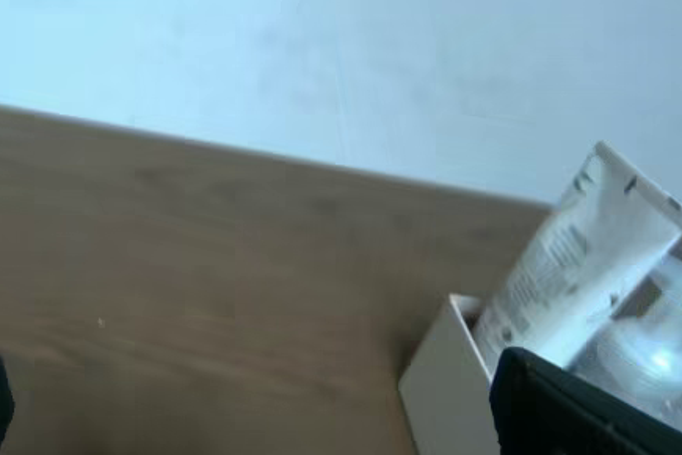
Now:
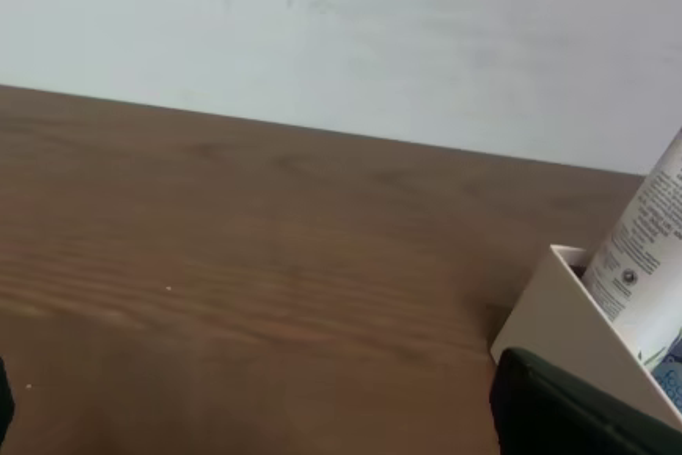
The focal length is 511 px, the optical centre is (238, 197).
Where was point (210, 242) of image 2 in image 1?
[146, 274]
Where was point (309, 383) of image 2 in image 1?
[230, 419]
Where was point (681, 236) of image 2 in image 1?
[547, 304]
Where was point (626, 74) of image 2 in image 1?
[543, 115]
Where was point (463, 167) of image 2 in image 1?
[394, 195]
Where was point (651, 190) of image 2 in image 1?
[529, 257]
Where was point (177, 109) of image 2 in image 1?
[123, 128]
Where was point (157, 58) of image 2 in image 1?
[104, 80]
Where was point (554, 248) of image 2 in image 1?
[452, 298]
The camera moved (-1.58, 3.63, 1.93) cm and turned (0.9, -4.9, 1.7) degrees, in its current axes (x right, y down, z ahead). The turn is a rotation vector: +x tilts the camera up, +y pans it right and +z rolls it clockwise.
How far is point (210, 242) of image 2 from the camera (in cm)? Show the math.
Match in image 1: (146, 274)
Lens distortion: small
Without the rotation = (146, 274) rotated by (-0.9, 4.9, -1.7) degrees = (193, 283)
Disparity in y = 283 - 242 = 41 px
Pixels from centre = 283 - 197 = 86 px
Depth = (focal length · move down - pixels from centre · move ahead) / disparity = (511 · 3.63 - 86 · 1.93) / 41 = (1854.93 - 165.98) / 41 = 1688.95 / 41 = 41.2 cm
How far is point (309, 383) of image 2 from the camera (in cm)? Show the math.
Match in image 1: (230, 419)
Lens distortion: small
Without the rotation = (230, 419) rotated by (-0.9, 4.9, -1.7) degrees = (281, 429)
Disparity in y = 429 - 383 = 46 px
Pixels from centre = 429 - 197 = 232 px
Depth = (focal length · move down - pixels from centre · move ahead) / disparity = (511 · 3.63 - 232 · 1.93) / 46 = (1854.93 - 447.76) / 46 = 1407.17 / 46 = 30.6 cm
